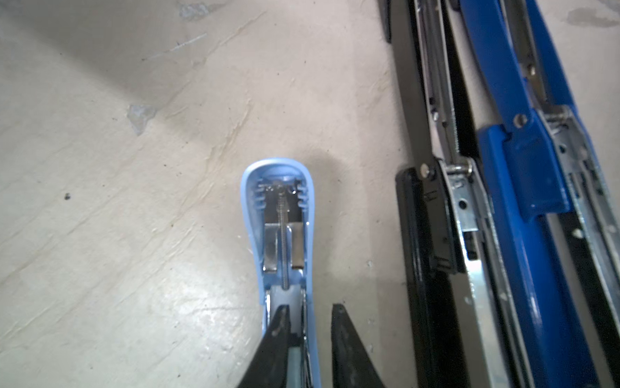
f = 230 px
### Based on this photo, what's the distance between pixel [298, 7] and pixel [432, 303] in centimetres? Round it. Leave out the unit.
17

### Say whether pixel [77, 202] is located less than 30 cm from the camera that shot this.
Yes.

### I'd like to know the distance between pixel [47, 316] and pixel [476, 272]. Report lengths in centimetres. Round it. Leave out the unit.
20

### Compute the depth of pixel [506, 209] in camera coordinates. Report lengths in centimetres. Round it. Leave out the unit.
12

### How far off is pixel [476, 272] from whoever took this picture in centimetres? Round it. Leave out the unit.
9

